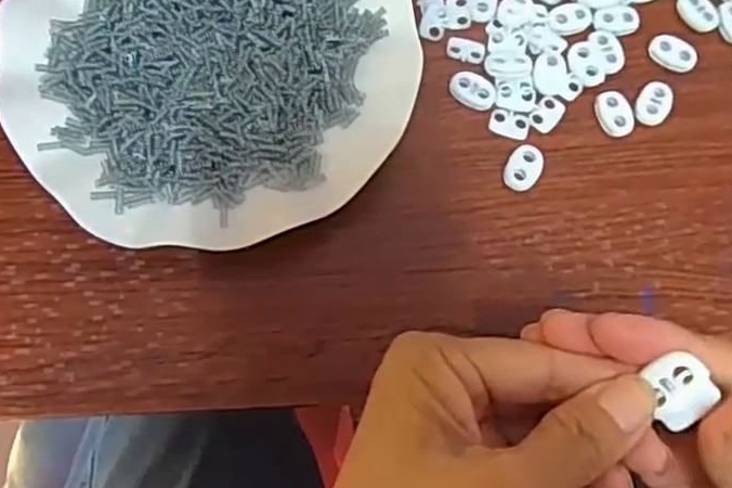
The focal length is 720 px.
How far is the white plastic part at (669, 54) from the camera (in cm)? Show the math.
Opposite edges: (650, 42), (696, 65)
Actual span ≈ 2.5 cm
Span in pixels = √((696 − 650)² + (65 − 42)²) = 51 px
Distance from the camera = focal length × actual span / span in pixels = 720 × 2.5 / 51 = 35.3 cm
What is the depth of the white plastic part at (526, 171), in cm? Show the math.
Opposite edges: (524, 144), (524, 192)
Actual span ≈ 2.2 cm
Span in pixels = 192 − 144 = 48 px
Distance from the camera = focal length × actual span / span in pixels = 720 × 2.2 / 48 = 33.0 cm
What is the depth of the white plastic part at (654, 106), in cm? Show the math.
Opposite edges: (653, 81), (653, 126)
Actual span ≈ 2.2 cm
Span in pixels = 126 − 81 = 45 px
Distance from the camera = focal length × actual span / span in pixels = 720 × 2.2 / 45 = 35.2 cm
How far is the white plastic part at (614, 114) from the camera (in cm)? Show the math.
Opposite edges: (614, 91), (614, 138)
Actual span ≈ 2.2 cm
Span in pixels = 138 − 91 = 47 px
Distance from the camera = focal length × actual span / span in pixels = 720 × 2.2 / 47 = 33.7 cm
